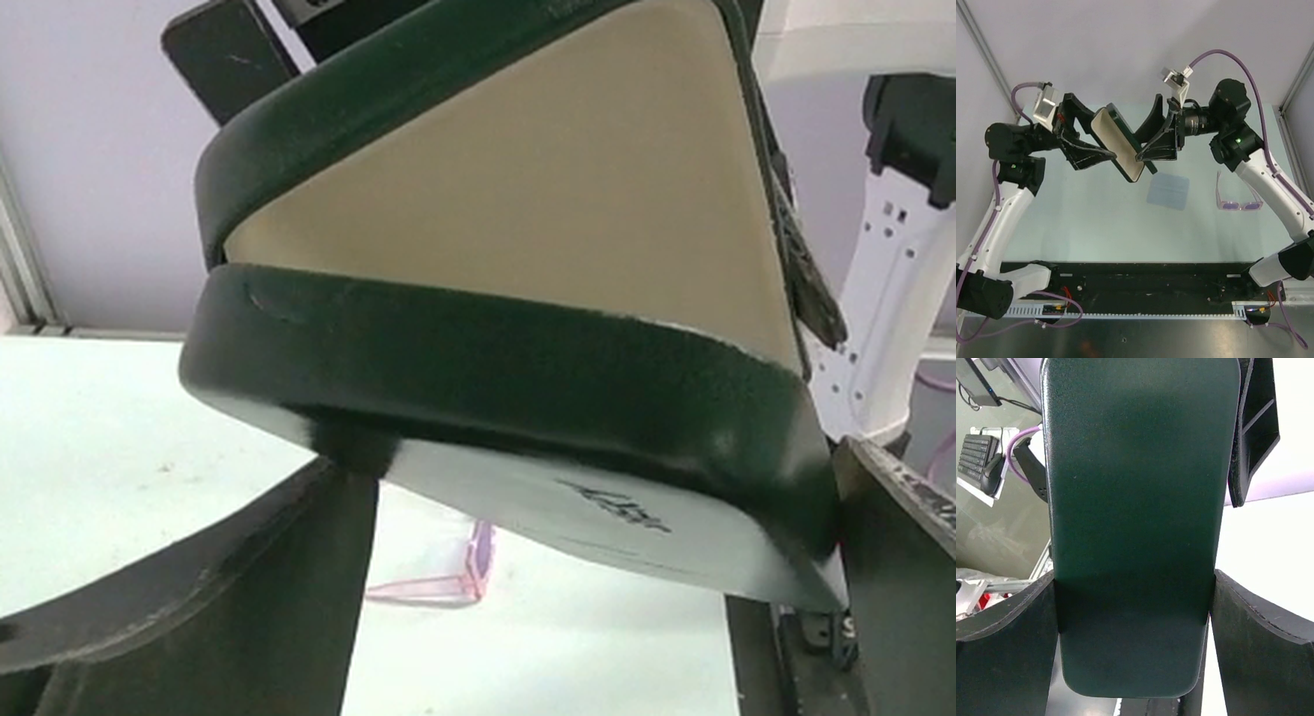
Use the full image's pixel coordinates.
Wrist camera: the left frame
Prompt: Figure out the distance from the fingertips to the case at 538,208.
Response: 5.5 centimetres

